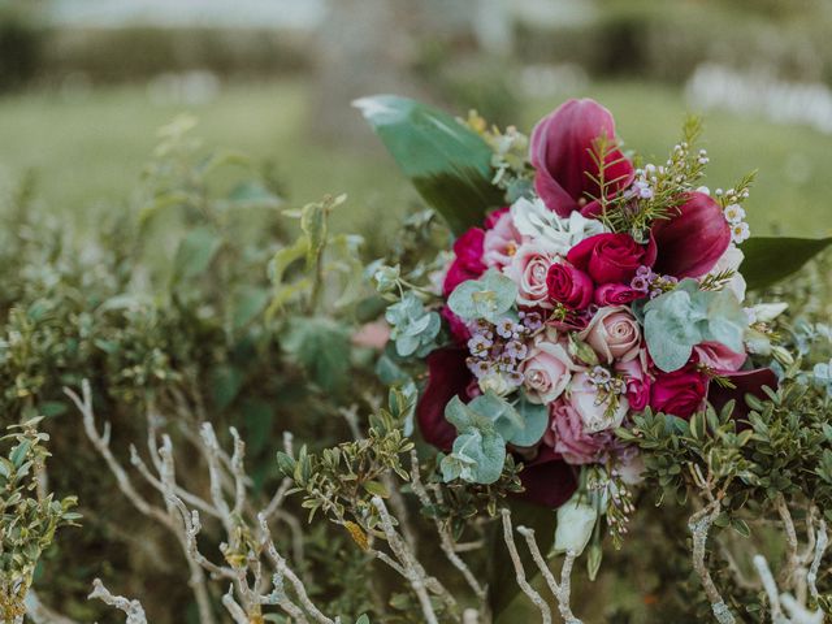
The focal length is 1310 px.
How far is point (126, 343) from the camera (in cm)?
121.4
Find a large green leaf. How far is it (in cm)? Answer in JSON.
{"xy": [436, 156], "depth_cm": 117.5}
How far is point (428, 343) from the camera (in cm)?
107.8
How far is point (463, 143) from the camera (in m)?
1.19
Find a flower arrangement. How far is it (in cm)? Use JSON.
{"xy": [577, 308], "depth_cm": 101.3}
